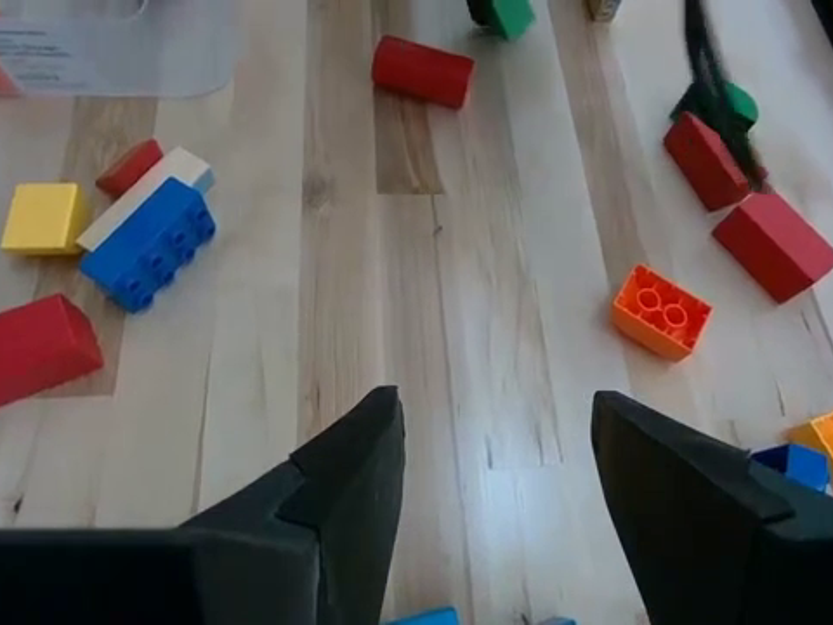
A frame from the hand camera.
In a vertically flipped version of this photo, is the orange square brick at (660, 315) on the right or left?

right

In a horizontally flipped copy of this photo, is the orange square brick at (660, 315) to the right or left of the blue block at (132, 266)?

left

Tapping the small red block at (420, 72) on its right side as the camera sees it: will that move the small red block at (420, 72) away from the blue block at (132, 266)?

no

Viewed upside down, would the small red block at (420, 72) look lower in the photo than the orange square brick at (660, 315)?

yes

